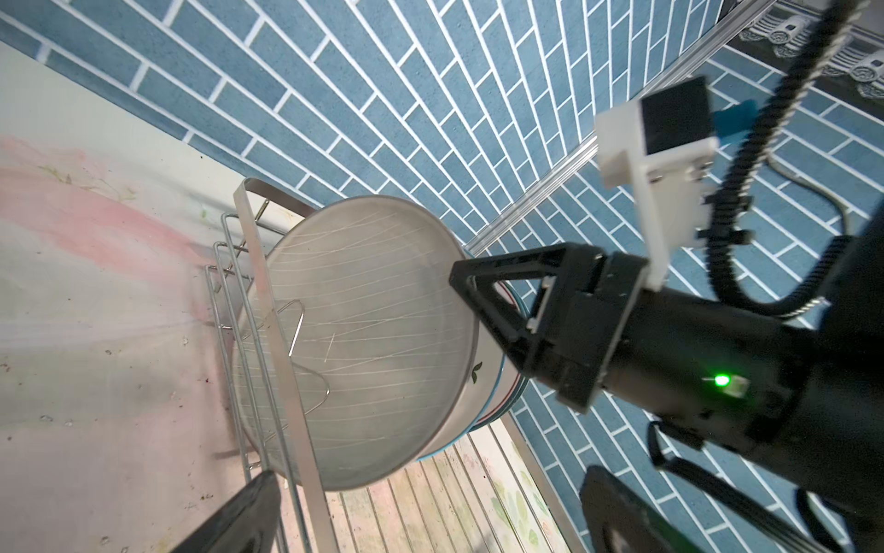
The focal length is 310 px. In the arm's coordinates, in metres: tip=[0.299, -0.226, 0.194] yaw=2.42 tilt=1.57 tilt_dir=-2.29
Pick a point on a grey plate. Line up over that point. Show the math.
Grey plate: pixel (363, 335)
Where the gripper would land: below the picture
Error right in the picture: about 0.000 m
Error up in the picture: about 0.145 m
Picture right, in the arm's axes = (cos(yaw), sin(yaw)) = (cos(2.42), sin(2.42)) = (-0.751, 0.661)
Picture up, in the arm's axes = (-sin(yaw), cos(yaw)) = (-0.661, -0.751)
Move = error right * picture right + error up * picture up = 0.000 * (-0.751, 0.661) + 0.145 * (-0.661, -0.751) = (-0.096, -0.109) m
New position = tip + move = (0.299, -0.226) + (-0.096, -0.109) = (0.203, -0.335) m
Length of the move = sqrt((-0.096)^2 + (-0.109)^2) = 0.145 m
Lined up already (within 0.02 m)? 0.145 >= 0.02, so no
